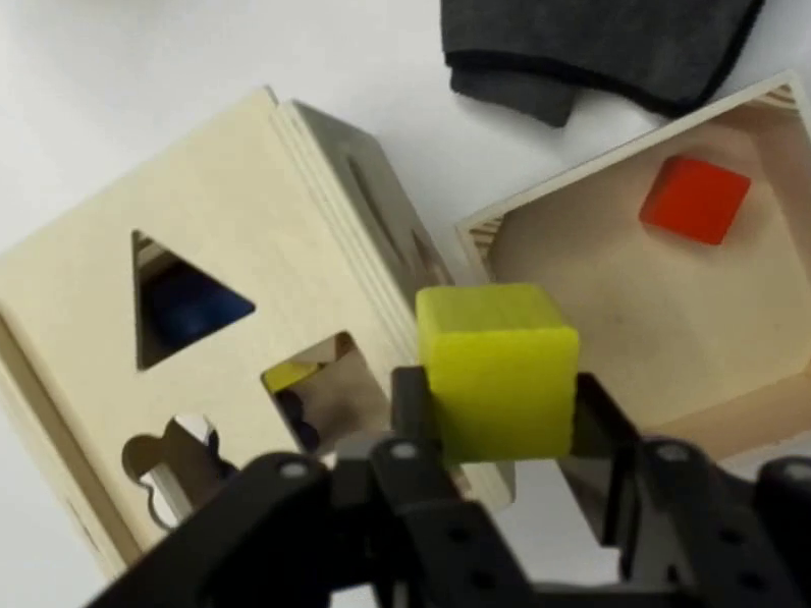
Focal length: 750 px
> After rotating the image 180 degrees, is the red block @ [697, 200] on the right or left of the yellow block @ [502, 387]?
left
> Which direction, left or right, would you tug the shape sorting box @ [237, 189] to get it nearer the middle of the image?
right
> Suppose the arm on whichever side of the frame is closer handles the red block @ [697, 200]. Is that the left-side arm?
no
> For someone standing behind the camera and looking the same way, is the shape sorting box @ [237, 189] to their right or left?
left
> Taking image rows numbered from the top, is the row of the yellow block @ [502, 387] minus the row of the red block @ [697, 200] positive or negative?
positive
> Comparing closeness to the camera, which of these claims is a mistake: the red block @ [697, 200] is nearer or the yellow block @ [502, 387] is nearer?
the red block is nearer
